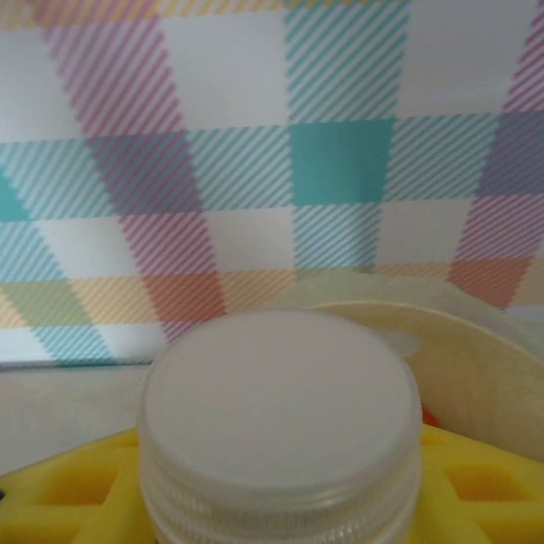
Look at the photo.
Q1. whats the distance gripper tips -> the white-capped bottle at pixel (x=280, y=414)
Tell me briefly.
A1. The white-capped bottle at pixel (x=280, y=414) is 0.04 m away.

